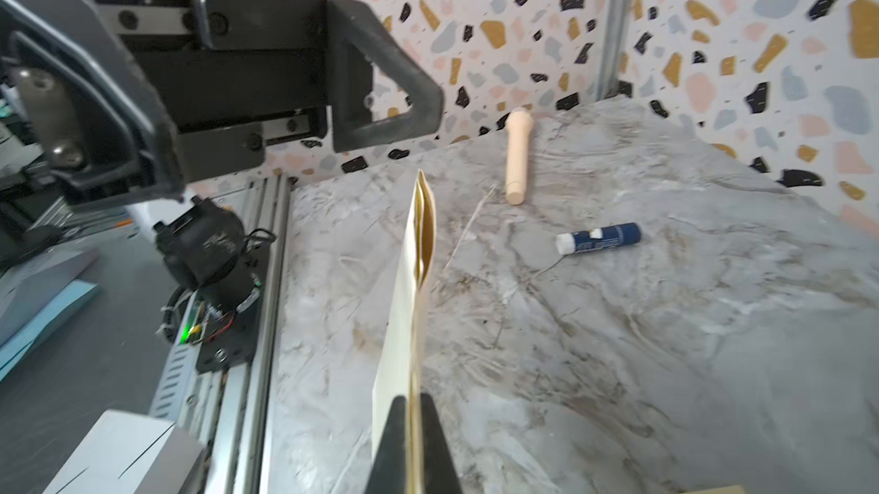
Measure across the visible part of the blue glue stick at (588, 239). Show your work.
True span ~ 10.4 cm
Edge pixels: (556, 245), (640, 232)
Apparent span = sqrt((640 - 556)**2 + (245 - 232)**2) = 85 px
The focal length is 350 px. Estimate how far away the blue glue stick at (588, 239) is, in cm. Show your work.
Depth = focal length * true span / apparent span = 350 * 10.4 / 85 = 42.8 cm
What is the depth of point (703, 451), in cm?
29.1
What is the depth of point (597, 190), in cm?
54.4
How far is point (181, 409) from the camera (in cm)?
39.7
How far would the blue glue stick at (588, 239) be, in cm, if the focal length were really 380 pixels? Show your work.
Depth = focal length * true span / apparent span = 380 * 10.4 / 85 = 46.5 cm
